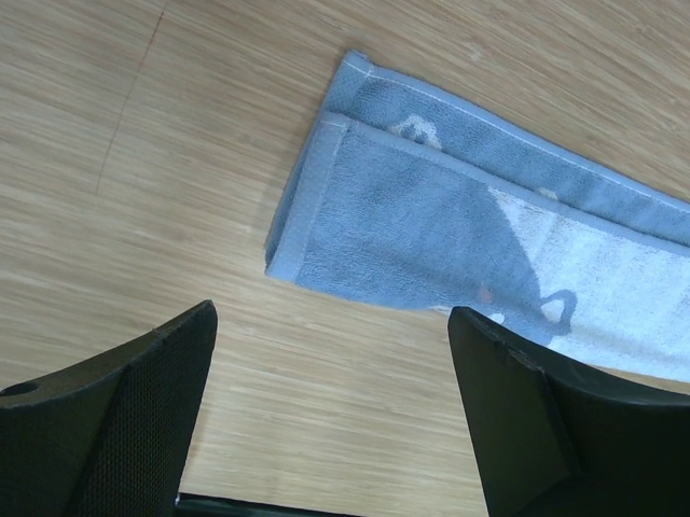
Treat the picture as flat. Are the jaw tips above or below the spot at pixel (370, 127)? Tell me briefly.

The jaw tips appear below the spot at pixel (370, 127) in the picture.

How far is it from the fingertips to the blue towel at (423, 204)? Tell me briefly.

The straight-line distance between the gripper tips and the blue towel at (423, 204) is 12.9 cm.

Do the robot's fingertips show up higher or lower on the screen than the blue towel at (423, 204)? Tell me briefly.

The robot's fingertips are lower in the 2D image.

